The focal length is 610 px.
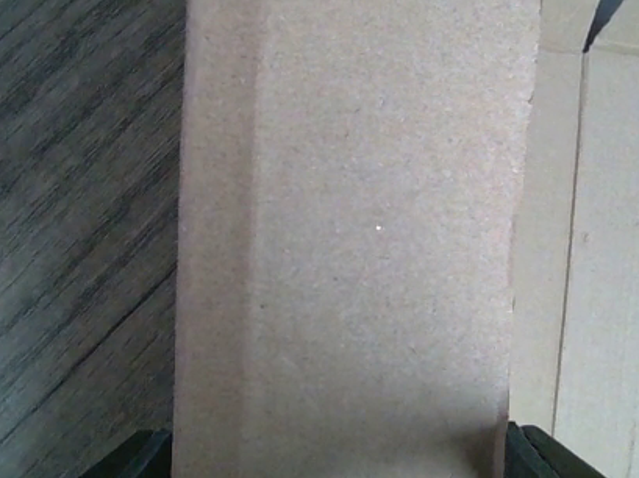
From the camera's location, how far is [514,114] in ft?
0.263

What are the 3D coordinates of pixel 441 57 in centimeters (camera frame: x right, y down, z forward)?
(1.5, -2.3, 7.7)

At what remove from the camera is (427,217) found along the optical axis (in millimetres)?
79

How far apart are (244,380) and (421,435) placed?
25 mm

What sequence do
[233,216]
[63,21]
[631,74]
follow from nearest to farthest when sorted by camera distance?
[233,216]
[63,21]
[631,74]

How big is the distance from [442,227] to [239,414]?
0.035 m

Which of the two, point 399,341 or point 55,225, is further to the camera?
point 55,225

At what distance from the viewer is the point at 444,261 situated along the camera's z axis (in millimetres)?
80

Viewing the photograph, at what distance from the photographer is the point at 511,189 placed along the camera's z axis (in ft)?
0.267

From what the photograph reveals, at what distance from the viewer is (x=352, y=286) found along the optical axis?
7.7 cm

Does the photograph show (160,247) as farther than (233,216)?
Yes

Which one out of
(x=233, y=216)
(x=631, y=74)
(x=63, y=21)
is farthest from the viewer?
(x=631, y=74)

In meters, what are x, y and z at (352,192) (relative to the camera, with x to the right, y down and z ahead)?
(0.004, -0.006, 0.076)

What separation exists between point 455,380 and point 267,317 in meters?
0.028

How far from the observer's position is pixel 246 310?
0.074 m

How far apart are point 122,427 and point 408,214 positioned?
12.9 cm

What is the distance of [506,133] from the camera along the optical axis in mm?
80

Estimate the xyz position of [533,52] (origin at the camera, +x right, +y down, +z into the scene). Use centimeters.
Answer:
(2.8, -2.5, 8.0)

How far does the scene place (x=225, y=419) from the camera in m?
0.076

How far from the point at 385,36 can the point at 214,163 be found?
0.085ft

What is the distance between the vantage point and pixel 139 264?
17.1cm

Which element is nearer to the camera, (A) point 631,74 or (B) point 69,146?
(B) point 69,146
